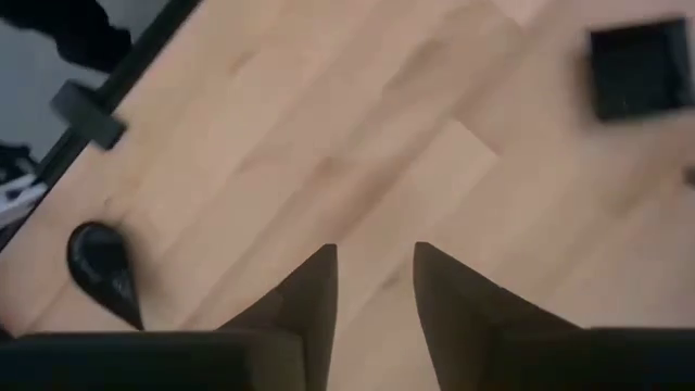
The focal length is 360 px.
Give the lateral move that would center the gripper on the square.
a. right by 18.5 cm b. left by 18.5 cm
a.
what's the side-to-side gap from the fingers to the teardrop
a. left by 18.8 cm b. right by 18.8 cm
a.
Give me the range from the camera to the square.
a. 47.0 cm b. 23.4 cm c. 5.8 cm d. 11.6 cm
b.
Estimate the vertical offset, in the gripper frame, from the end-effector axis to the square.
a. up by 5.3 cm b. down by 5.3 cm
a.
